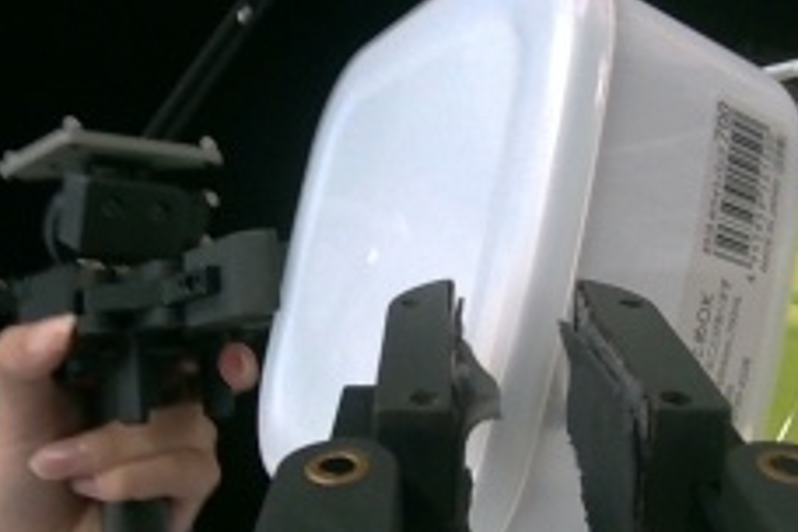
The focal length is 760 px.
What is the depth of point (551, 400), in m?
0.106
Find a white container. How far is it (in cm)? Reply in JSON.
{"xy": [558, 145], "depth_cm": 10.1}
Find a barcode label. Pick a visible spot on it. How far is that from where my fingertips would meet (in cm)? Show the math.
Where the fingertips would meet: at (510, 348), depth ~ 11.2 cm
Barcode label: at (747, 148), depth ~ 13.0 cm
Ahead = object depth - fingertip depth = 13.0 - 11.2 = 1.8 cm
Right of the fingertips ~ 4.2 cm
Down from the fingertips ~ -3.3 cm
Straight-line distance = sqrt(ahead**2 + right**2 + down**2) = sqrt(1.8**2 + 4.2**2 + (-3.3)**2) = 5.6 cm
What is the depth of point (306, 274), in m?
0.207
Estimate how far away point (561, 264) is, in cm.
10.3
